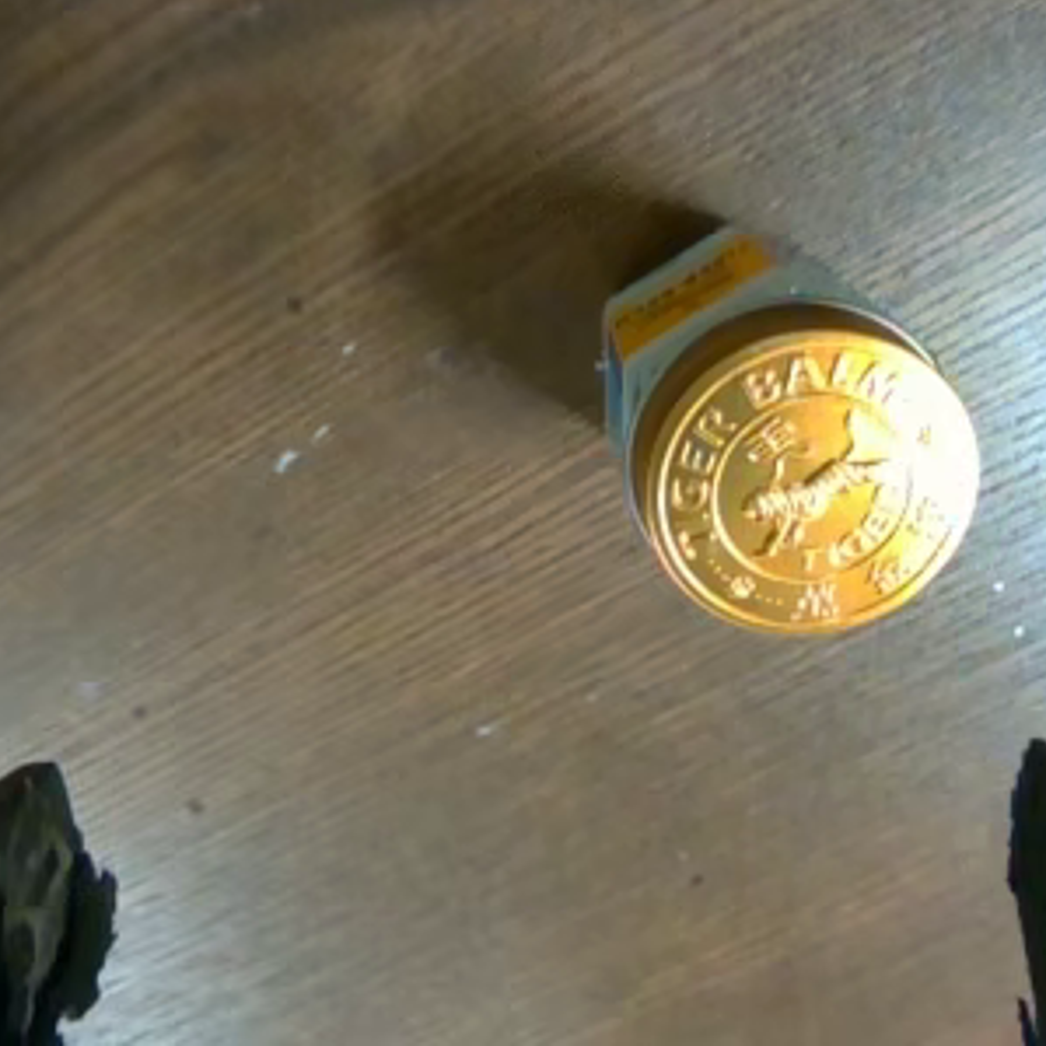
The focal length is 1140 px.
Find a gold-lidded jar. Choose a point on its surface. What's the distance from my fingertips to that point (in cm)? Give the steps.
Where the fingertips would meet: pixel (498, 829), depth ≈ 9.5 cm
Gold-lidded jar: pixel (785, 418), depth ≈ 12.7 cm
Forward = object depth - fingertip depth = 12.7 - 9.5 = 3.2 cm
Right of the fingertips ≈ 3.2 cm
Down from the fingertips ≈ -3.4 cm
Straight-line distance = √(forward² + right² + down²) = √(3.2² + 3.2² + (-3.4)²) = 5.7 cm
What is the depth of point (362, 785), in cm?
20.6
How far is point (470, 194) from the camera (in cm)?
17.0
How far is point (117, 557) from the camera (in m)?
0.190
